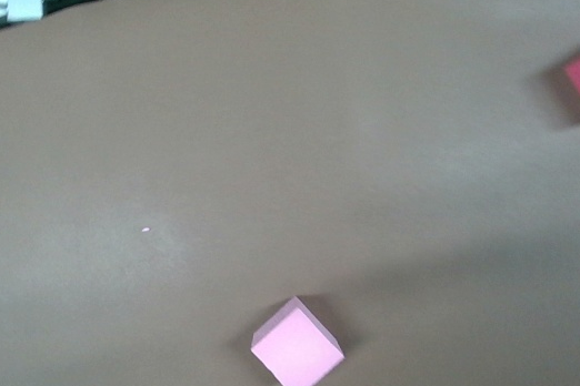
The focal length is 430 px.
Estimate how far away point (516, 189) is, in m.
0.418
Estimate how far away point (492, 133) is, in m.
0.416
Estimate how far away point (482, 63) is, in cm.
41.2
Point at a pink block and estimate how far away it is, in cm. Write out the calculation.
Position in the image: (296, 346)
Opposite edges: (270, 319), (323, 377)
Size in the image = √((323 − 270)² + (377 − 319)²) = 79 px
True size ≈ 7.2 cm
Depth = focal length × true size / size in the image = 430 × 7.2 / 79 = 39.2 cm
